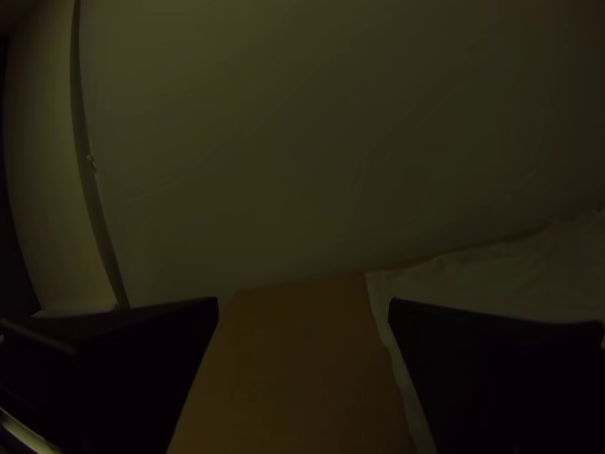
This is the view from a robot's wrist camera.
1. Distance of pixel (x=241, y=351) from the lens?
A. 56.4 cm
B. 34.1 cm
B
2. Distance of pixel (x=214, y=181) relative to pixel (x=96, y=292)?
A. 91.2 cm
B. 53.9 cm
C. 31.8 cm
B
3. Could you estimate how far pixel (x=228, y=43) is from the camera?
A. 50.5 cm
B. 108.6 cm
A
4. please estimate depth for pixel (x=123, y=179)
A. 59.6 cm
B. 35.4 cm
A
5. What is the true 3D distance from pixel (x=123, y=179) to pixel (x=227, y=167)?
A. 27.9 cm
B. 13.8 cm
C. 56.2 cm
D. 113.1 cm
A
